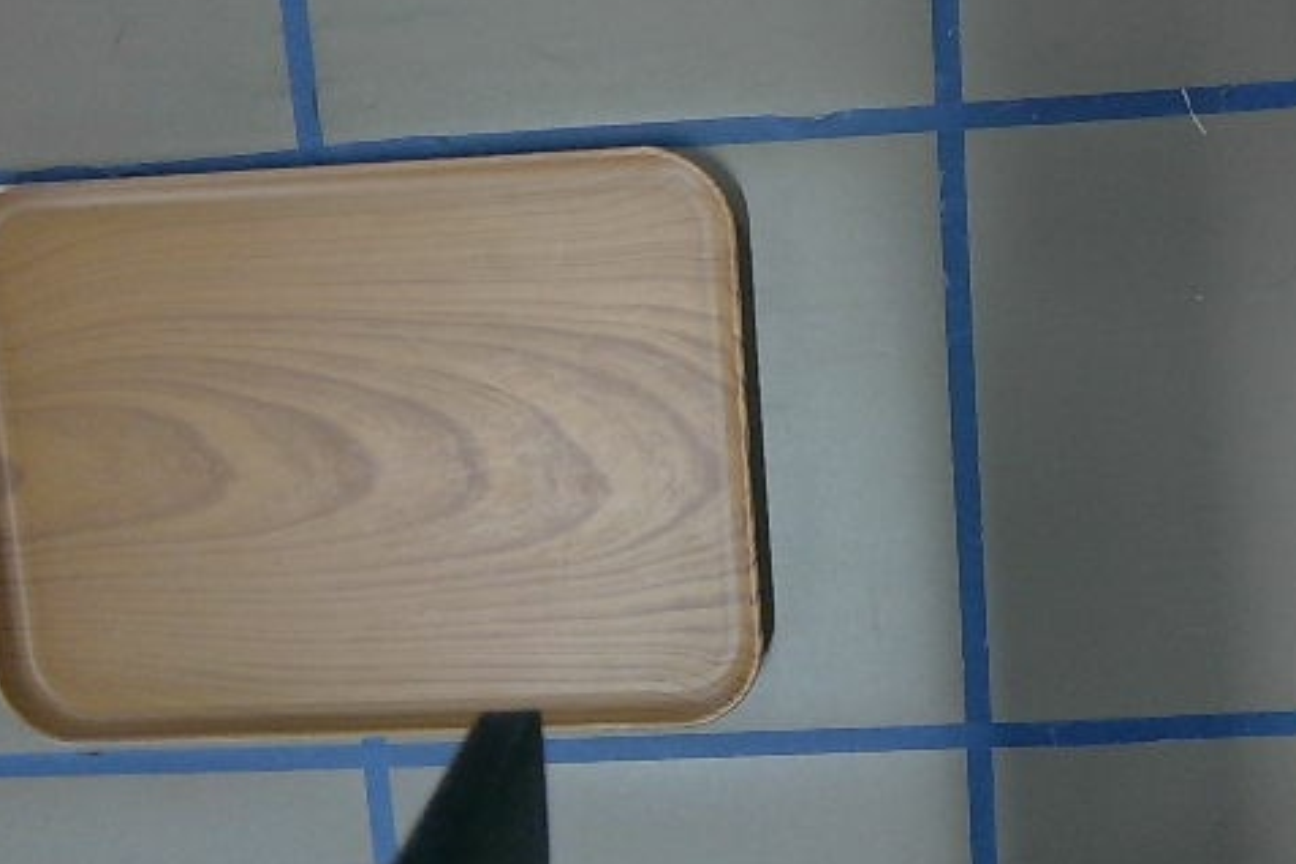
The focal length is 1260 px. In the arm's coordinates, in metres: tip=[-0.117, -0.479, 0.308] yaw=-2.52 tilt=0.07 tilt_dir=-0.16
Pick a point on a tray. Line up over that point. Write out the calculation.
Tray: pixel (360, 446)
Where the gripper would land: (902, 381)
Gap right in the picture ≈ -0.213 m
Gap up in the picture ≈ -0.024 m
Picture right, in the arm's axes = (cos(yaw), sin(yaw)) = (cos(-2.52), sin(-2.52)) = (-0.813, -0.582)
Picture up, in the arm's axes = (-sin(yaw), cos(yaw)) = (0.582, -0.813)
Move = gap right × picture right + gap up × picture up = -0.213 × (-0.813, -0.582) + (-0.024) × (0.582, -0.813) = (0.159, 0.143) m
Goal = tip + move = (-0.117, -0.479) + (0.159, 0.143) = (0.042, -0.336) m
Distance to move = √(0.159² + 0.143²) = 0.214 m
Lined up before the move (within 0.02 m)? 0.214 ≥ 0.02, so no
